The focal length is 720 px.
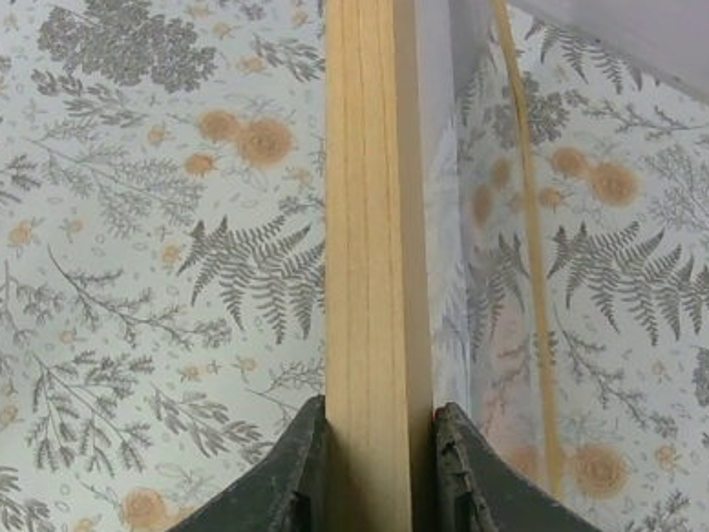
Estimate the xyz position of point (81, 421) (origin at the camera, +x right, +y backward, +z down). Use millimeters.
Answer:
(-192, -507, 110)

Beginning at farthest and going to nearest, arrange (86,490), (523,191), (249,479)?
1. (523,191)
2. (86,490)
3. (249,479)

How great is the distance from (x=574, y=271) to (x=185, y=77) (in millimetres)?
360

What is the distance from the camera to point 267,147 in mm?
600

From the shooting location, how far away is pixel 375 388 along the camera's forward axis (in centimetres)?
13.1

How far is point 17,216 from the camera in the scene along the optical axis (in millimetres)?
571

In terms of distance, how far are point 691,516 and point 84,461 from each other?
0.430 meters

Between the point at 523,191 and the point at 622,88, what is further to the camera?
the point at 622,88

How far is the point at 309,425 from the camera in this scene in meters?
0.127

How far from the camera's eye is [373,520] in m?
0.124

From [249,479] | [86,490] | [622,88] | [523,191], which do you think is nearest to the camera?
[249,479]

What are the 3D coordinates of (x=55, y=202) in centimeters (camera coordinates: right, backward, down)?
(-23.2, -57.7, -4.9)

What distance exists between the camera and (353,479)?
0.126 meters

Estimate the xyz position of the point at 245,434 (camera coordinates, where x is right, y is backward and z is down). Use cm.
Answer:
(-7.7, -50.4, 11.9)

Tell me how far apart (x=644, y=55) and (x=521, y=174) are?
0.563 feet

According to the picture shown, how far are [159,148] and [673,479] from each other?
1.546 feet

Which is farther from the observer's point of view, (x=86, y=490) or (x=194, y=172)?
(x=194, y=172)

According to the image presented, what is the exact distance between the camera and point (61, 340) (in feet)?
1.741

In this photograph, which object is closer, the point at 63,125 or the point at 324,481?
the point at 324,481

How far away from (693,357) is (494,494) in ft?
1.645

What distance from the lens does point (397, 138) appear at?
0.498 ft

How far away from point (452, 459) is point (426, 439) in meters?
0.024

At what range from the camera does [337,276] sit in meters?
0.139
